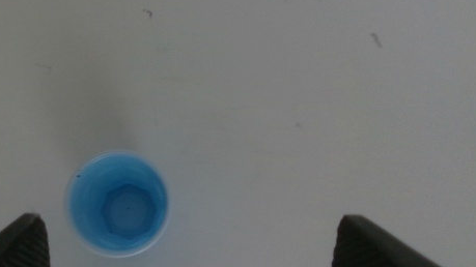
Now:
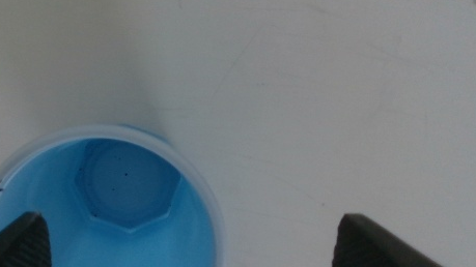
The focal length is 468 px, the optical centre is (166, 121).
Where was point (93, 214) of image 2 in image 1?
[109, 231]
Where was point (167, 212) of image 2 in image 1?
[149, 231]
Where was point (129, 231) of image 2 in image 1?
[128, 241]
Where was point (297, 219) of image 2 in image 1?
[220, 237]
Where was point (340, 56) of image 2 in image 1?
[237, 151]
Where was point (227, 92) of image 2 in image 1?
[182, 167]
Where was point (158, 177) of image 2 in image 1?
[145, 211]
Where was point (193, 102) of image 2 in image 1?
[164, 172]
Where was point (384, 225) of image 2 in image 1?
[267, 240]
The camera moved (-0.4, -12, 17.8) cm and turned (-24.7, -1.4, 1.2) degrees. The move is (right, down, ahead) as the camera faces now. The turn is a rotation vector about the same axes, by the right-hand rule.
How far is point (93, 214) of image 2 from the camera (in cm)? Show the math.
Same point in image 1: (109, 231)
Lens distortion: small
Without the rotation = (109, 231) rotated by (24.7, 1.4, -1.2) degrees = (121, 27)
Disparity in y = 27 − 214 = -187 px
Pixels from centre = 27 − 121 = -94 px
Depth = (focal length × move down − pixels from centre × move ahead) ÷ disparity = (468 × (-12) − (-94) × 17.8) ÷ (-187) = (-5616 − (-1673.2)) ÷ (-187) = -3942.8 ÷ (-187) = 21.1 cm
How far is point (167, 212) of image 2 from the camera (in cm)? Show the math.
Same point in image 1: (149, 231)
Lens distortion: small
Without the rotation = (149, 231) rotated by (24.7, 1.4, -1.2) degrees = (161, 26)
Disparity in y = 26 − 212 = -186 px
Pixels from centre = 26 − 121 = -95 px
Depth = (focal length × move down − pixels from centre × move ahead) ÷ disparity = (468 × (-12) − (-95) × 17.8) ÷ (-186) = (-5616 − (-1691)) ÷ (-186) = -3925 ÷ (-186) = 21.1 cm
